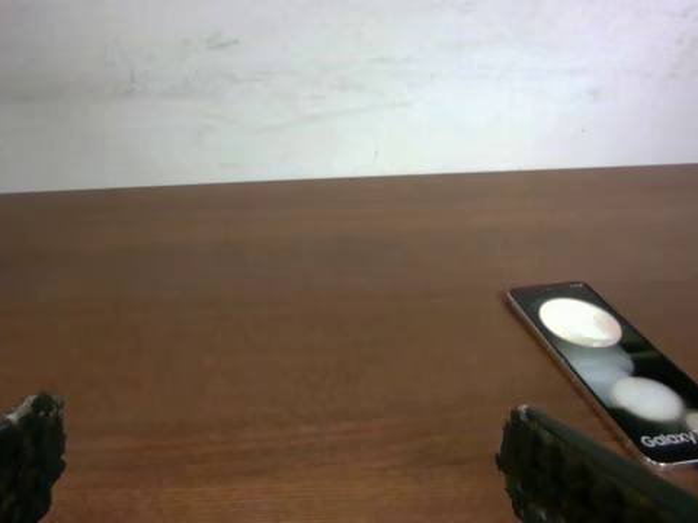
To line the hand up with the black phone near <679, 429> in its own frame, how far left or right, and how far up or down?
Right 9.1 in, down 5.5 in.
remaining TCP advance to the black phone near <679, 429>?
5.3 in.
